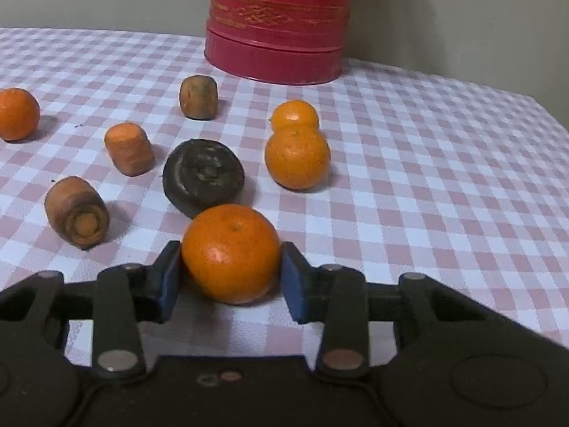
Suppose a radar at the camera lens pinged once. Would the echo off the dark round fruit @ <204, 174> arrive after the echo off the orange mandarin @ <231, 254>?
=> Yes
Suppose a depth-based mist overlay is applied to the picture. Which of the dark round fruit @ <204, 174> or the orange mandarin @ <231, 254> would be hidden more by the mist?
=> The dark round fruit
